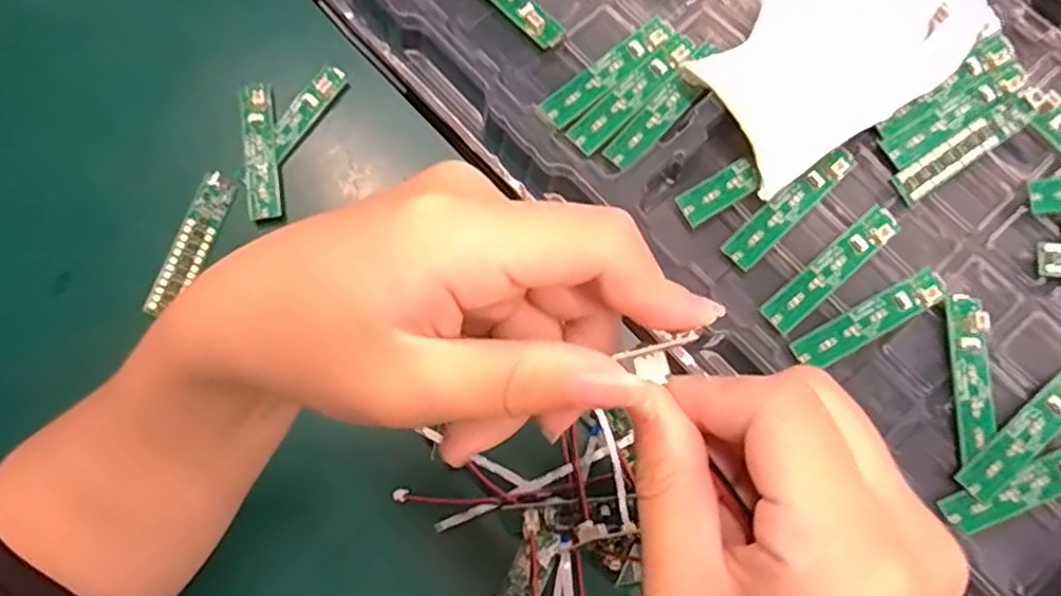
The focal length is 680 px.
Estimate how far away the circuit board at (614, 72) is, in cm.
35.4
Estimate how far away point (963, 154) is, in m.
0.340
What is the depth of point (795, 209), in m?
0.336
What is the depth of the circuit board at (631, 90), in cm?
35.2
